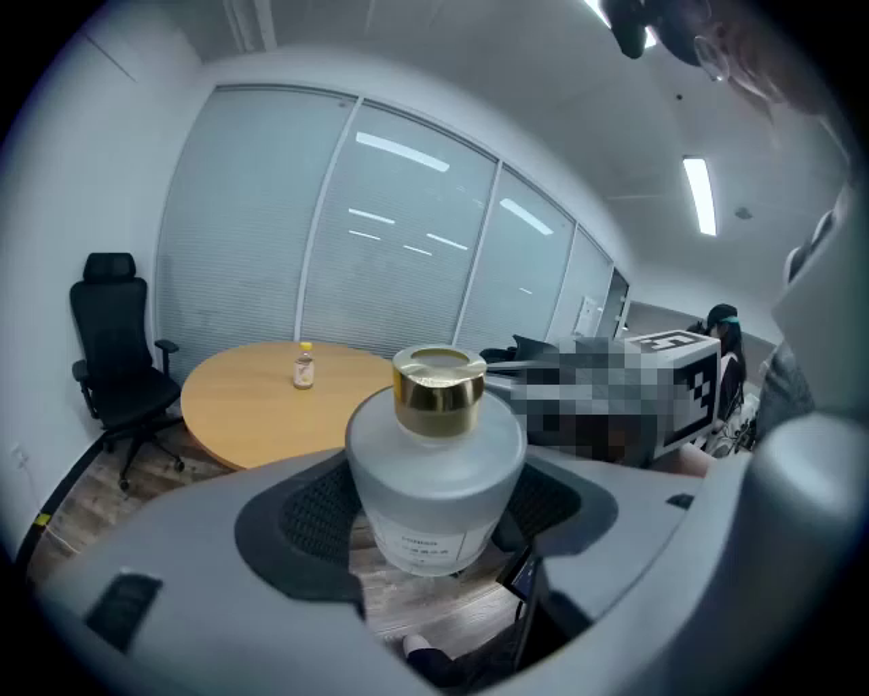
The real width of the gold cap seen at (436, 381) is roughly 1.9 centimetres.
